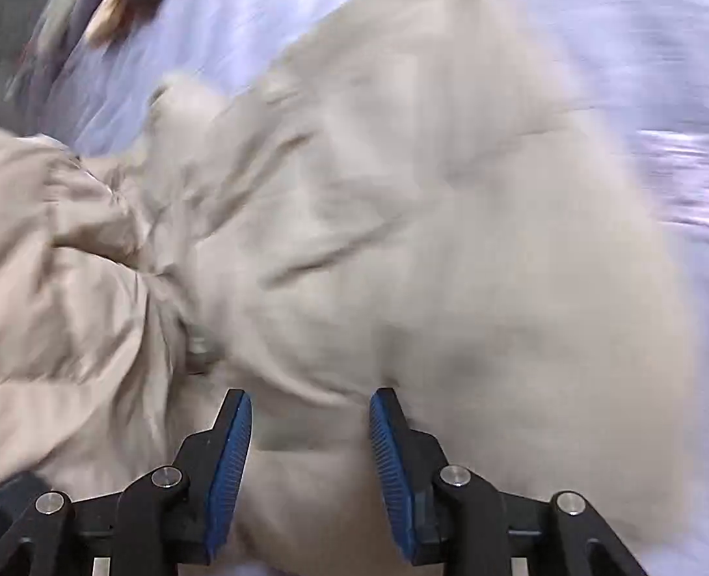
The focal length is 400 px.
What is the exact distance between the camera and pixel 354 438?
0.140 m

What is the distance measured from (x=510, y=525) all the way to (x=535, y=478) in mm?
45

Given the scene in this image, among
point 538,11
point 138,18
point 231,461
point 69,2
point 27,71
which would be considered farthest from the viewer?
point 27,71

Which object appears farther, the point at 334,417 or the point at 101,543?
the point at 334,417

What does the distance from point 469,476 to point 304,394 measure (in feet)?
0.286

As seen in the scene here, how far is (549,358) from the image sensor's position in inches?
4.17

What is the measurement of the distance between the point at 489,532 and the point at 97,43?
669mm

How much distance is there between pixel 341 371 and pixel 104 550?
4.03 inches

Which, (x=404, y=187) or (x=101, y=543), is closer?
(x=101, y=543)

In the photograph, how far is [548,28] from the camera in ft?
0.428

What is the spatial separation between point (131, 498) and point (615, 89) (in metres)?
0.199

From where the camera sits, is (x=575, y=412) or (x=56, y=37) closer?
(x=575, y=412)

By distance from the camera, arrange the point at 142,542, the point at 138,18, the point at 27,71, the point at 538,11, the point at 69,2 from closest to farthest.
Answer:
the point at 142,542
the point at 538,11
the point at 138,18
the point at 69,2
the point at 27,71

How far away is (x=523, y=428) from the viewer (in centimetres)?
10.6

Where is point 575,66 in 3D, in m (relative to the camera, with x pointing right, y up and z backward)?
(0.093, 0.089, -0.125)

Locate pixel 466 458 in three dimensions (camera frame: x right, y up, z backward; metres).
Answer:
(0.036, -0.053, -0.114)

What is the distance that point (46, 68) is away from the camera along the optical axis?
811 millimetres

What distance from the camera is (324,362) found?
14.8cm

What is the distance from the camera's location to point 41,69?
0.826 metres

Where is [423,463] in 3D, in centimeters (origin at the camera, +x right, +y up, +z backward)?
(1.6, -3.9, -8.2)

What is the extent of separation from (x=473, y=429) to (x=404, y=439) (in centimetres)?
3.5

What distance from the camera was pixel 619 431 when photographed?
92 millimetres

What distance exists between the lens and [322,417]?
14.6cm
